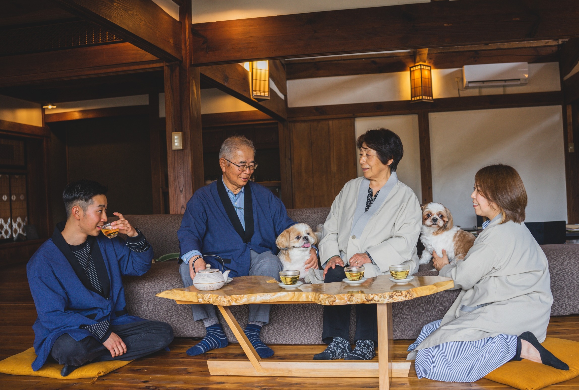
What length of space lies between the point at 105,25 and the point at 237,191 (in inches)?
54.9

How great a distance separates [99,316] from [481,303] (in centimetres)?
195

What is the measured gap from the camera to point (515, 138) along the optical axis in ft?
21.6

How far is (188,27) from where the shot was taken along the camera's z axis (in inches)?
154

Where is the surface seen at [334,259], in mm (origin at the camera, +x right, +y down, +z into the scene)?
(254, 367, 2469)

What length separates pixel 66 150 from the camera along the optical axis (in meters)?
7.42

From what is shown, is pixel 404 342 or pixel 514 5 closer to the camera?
pixel 404 342

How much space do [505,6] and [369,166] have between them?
2227mm

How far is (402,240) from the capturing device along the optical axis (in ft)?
7.97

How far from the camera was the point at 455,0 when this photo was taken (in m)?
3.72

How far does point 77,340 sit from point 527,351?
215 centimetres

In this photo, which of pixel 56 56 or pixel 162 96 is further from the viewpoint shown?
pixel 162 96

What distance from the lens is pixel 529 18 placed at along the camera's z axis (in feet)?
11.9

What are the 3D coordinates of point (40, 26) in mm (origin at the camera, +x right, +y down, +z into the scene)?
(-2469, -1665, 4320)

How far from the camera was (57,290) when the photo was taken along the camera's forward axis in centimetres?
222

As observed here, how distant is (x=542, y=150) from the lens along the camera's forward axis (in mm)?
6562

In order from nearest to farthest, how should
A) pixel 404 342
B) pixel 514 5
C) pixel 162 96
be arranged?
pixel 404 342 < pixel 514 5 < pixel 162 96

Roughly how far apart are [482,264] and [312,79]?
534 centimetres

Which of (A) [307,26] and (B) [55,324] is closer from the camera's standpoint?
(B) [55,324]

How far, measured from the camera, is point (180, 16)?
3879 mm

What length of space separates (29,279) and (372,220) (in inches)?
72.8

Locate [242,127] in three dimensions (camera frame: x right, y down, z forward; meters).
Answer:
(-0.77, -1.10, 7.12)

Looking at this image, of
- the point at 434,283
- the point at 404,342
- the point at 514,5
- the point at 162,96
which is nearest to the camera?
the point at 434,283
